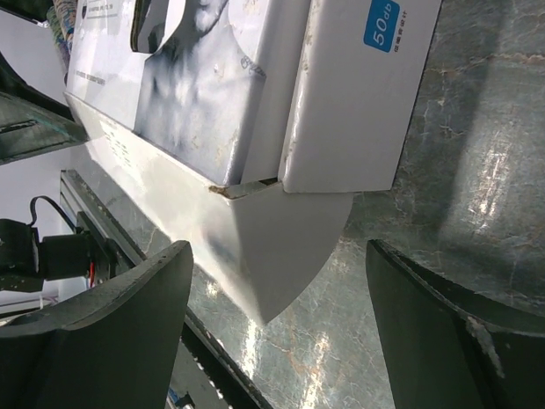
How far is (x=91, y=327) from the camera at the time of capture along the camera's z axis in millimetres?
71

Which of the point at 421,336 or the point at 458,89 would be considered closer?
the point at 421,336

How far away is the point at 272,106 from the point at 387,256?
59 mm

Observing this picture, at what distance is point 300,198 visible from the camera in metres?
0.131

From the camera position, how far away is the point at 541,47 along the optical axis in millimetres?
116

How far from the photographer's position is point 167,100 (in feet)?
0.491

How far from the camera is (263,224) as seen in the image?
125 mm

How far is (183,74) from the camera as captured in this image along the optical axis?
140 millimetres

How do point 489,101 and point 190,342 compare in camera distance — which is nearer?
point 489,101

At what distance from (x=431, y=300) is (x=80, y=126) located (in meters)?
0.293

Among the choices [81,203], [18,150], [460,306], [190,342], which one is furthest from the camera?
[81,203]

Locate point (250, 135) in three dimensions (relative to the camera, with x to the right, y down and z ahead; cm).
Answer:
(-0.6, -2.1, 11.3)

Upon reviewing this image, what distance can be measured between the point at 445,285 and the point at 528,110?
69mm

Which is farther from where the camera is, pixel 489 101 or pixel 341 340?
pixel 341 340

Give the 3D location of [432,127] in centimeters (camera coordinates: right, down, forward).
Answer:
(6.2, -3.0, 14.6)

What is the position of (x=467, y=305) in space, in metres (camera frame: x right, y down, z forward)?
(0.042, 0.022, 0.081)

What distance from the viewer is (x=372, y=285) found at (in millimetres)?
138

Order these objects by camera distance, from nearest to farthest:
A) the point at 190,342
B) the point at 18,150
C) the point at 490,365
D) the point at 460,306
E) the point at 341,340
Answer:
the point at 490,365, the point at 460,306, the point at 341,340, the point at 18,150, the point at 190,342

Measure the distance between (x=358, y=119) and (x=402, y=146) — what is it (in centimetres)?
3.4

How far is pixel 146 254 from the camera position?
0.408 meters

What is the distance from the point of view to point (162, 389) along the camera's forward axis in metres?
0.112

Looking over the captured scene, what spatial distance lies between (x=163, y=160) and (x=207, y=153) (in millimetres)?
37

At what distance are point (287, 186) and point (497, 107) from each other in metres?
0.077
